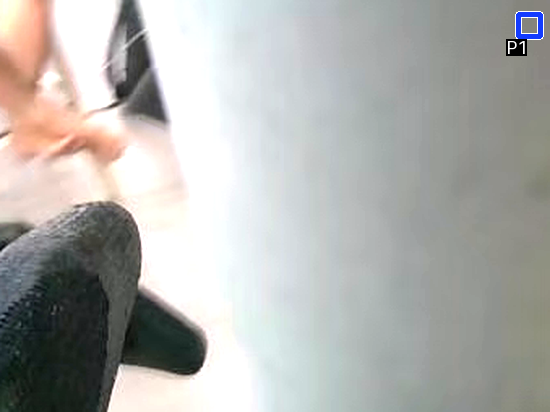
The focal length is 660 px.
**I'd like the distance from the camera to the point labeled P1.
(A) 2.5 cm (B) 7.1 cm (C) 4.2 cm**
C

